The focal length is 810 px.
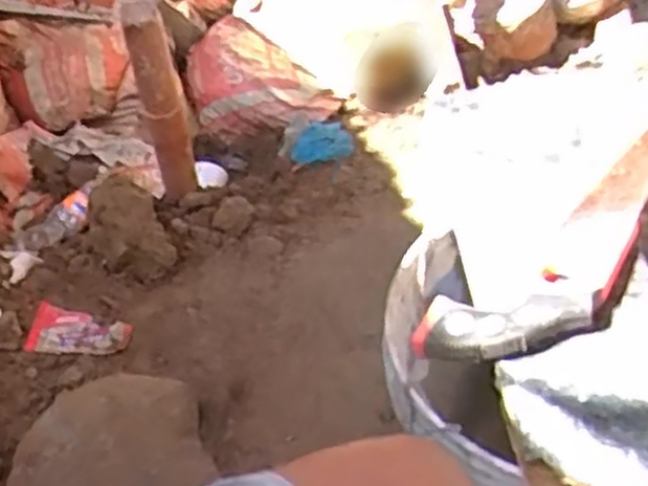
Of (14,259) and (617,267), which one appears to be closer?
(617,267)

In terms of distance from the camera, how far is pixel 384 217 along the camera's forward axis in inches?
48.06

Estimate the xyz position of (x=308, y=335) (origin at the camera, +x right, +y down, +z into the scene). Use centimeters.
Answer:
(-2.1, 12.3, 107.9)

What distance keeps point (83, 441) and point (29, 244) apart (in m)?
0.502

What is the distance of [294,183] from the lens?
1495 mm

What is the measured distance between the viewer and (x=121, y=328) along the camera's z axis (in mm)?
1116

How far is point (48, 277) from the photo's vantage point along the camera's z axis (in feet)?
3.815

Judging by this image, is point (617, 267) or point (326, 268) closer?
point (617, 267)

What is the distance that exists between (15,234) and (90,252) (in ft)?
0.720

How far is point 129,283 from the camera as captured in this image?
1170 mm

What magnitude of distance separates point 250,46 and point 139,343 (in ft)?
2.978

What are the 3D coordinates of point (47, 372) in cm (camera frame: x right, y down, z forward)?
(-36.7, 17.2, 107.0)

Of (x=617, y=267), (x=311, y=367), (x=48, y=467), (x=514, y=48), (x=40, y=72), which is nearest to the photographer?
(x=617, y=267)

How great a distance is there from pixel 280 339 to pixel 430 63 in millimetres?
936

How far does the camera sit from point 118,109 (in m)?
1.589

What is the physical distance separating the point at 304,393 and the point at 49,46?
96.5cm

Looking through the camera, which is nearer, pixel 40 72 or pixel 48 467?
pixel 48 467

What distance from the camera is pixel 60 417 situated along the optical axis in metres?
0.934

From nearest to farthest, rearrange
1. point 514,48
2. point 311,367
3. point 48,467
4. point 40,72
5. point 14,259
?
point 48,467 → point 311,367 → point 14,259 → point 40,72 → point 514,48

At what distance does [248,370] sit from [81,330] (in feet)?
0.805

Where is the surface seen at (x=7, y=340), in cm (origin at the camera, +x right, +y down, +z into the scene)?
(-42.6, 13.2, 108.3)

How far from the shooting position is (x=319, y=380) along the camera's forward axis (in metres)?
1.012

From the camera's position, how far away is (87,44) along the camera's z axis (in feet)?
5.428
